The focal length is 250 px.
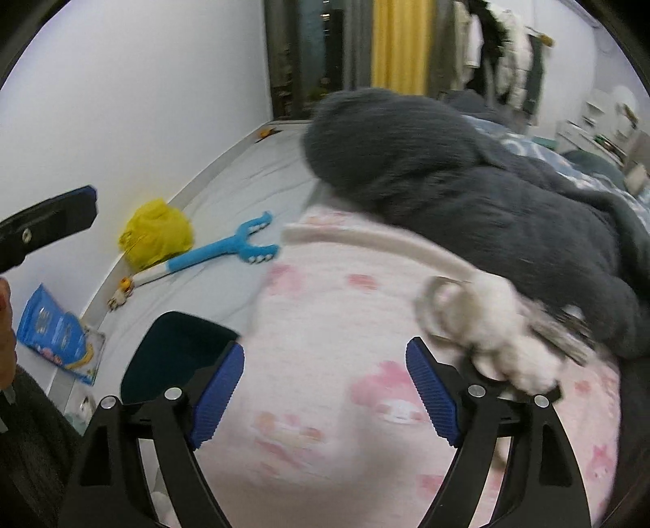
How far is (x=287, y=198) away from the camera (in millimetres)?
1157

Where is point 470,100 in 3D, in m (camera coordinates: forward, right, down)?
(0.483, 0.409, -0.486)

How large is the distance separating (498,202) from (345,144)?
187 millimetres

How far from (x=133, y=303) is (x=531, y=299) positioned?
1124 mm

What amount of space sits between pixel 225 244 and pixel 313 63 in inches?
75.47

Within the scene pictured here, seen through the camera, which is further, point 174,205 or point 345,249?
point 174,205

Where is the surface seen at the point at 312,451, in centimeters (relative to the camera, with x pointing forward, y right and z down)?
(13.2, -0.8, 11.5)

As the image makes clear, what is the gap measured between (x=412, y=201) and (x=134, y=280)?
1025mm

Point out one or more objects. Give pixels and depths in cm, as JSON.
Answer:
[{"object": "dark grey fleece blanket", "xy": [488, 195], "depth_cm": 22.8}, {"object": "pink printed sheet", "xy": [325, 325], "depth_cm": 20.0}, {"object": "crumpled white tissue wad", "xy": [500, 325], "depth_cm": 15.9}]

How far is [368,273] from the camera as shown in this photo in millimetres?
235

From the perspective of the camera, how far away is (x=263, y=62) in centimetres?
151.9

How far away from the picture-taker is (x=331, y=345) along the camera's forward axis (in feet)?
0.613

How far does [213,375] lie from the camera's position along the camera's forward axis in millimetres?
80

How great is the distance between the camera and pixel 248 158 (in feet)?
5.051

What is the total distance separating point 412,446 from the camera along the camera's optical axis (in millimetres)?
128

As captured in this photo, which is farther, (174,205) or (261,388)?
(174,205)

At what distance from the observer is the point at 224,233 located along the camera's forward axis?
39.21 inches

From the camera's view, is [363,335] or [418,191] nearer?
[363,335]
